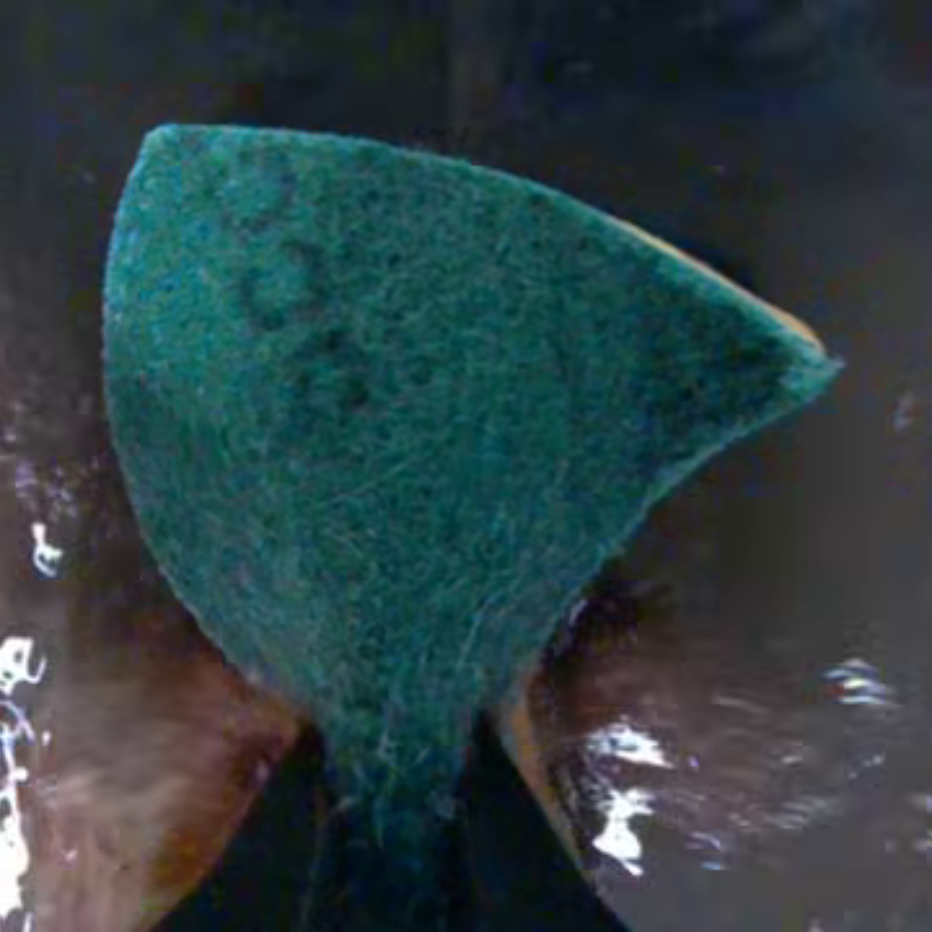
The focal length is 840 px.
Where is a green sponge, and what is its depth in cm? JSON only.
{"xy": [431, 371], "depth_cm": 7.7}
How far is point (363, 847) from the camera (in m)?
0.076
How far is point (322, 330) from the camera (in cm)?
7.8
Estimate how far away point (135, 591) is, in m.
0.100
